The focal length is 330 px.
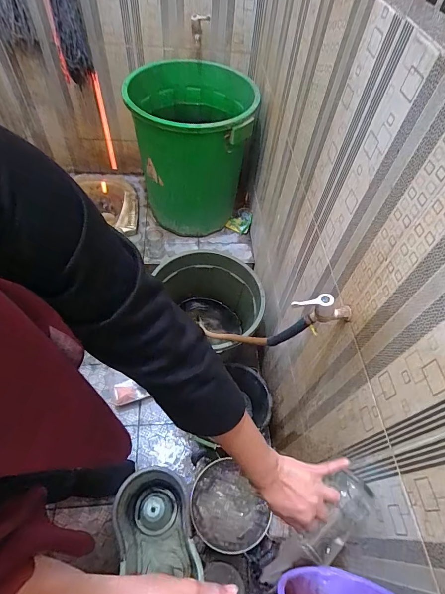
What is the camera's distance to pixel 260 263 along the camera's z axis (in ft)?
4.525

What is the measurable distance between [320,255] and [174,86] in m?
1.090

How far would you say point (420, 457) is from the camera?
1.511ft

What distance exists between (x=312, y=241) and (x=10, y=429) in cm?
75.9

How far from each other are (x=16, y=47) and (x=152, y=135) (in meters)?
0.622

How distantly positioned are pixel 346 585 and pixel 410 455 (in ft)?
0.621

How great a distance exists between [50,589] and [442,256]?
1.749 ft

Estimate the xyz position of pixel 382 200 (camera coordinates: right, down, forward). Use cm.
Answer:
(26.1, -15.7, 54.2)

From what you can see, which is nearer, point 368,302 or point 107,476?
point 368,302

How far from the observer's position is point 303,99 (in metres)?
0.917

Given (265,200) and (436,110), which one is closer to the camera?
(436,110)

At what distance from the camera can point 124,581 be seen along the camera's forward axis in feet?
0.932

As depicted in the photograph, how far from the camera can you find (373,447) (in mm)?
574

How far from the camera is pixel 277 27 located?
1207mm

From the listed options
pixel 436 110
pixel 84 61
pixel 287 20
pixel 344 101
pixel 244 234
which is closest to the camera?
pixel 436 110

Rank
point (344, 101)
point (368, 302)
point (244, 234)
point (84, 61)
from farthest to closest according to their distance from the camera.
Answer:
point (244, 234), point (84, 61), point (344, 101), point (368, 302)

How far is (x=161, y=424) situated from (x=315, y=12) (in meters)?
1.344

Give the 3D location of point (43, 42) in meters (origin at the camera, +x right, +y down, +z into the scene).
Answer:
(-0.656, -0.931, 1.213)

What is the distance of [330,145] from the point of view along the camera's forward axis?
2.317ft

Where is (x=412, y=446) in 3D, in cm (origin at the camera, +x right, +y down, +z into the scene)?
(27.3, 21.4, 47.5)

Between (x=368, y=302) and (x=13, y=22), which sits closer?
(x=368, y=302)

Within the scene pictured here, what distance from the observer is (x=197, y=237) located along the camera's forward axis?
60.53 inches

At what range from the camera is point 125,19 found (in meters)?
1.297
